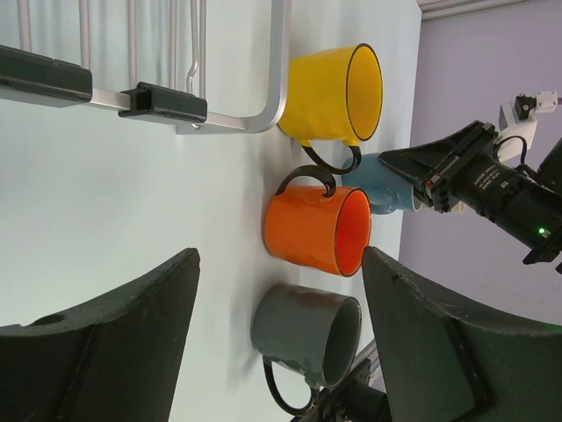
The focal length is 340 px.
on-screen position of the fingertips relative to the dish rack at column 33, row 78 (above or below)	below
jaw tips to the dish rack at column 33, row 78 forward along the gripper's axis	2.0cm
